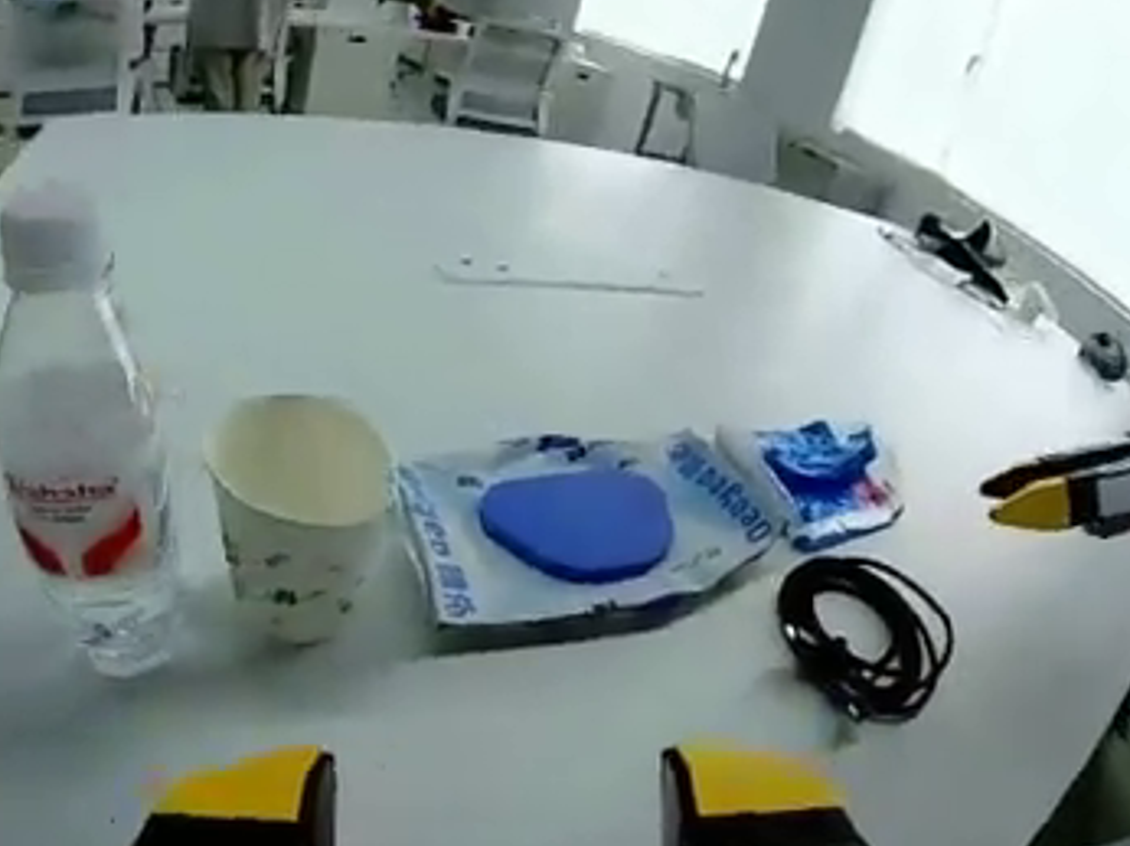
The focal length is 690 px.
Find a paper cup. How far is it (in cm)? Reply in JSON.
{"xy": [302, 471], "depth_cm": 26.2}
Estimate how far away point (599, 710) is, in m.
0.276
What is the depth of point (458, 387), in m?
0.445
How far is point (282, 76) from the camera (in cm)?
265.9
